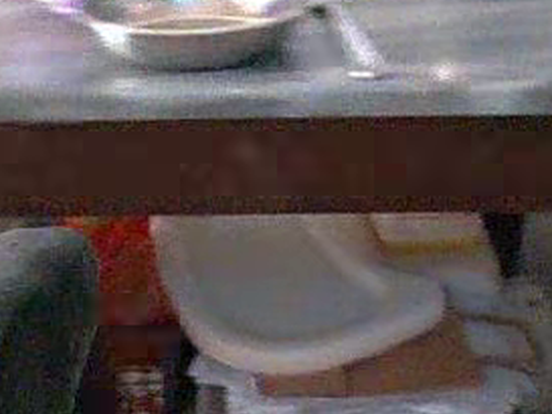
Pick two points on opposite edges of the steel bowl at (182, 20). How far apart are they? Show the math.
Real size ≈ 12.4 cm
Endpoints: (87, 20), (298, 20)
Size in the image = 298 - 87 = 211 px
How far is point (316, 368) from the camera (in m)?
0.891
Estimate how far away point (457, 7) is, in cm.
55.8
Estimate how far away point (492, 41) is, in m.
0.490
